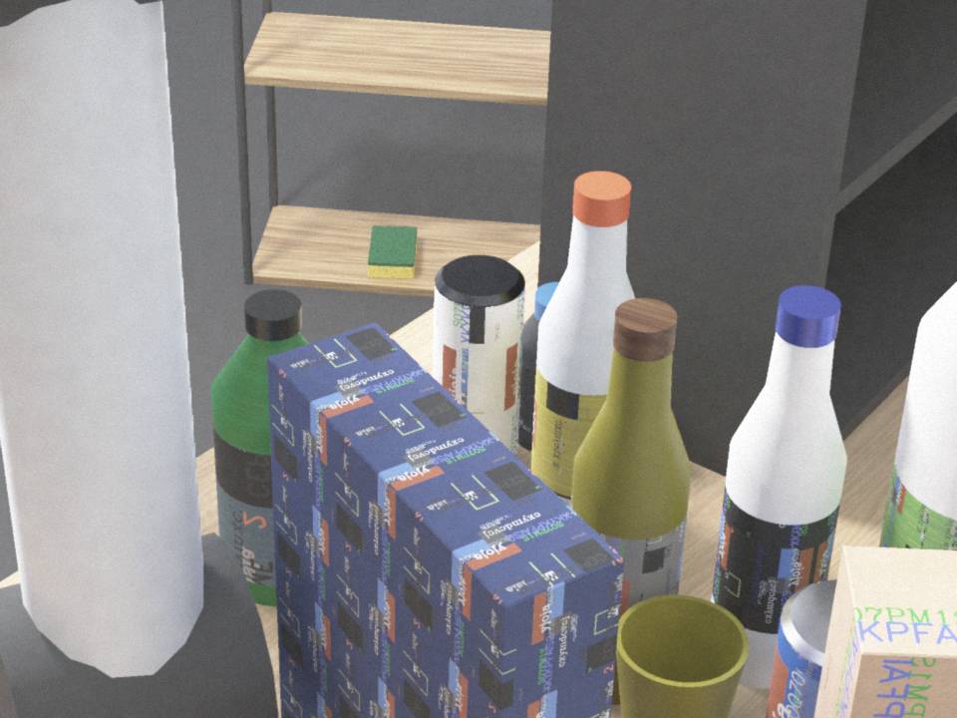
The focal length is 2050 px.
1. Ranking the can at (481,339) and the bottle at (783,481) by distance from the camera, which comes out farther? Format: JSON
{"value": "can"}
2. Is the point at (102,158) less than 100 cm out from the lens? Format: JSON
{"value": true}
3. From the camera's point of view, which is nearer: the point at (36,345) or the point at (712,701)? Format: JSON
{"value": "point at (36,345)"}
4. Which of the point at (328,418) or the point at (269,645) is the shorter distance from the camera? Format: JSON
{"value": "point at (328,418)"}
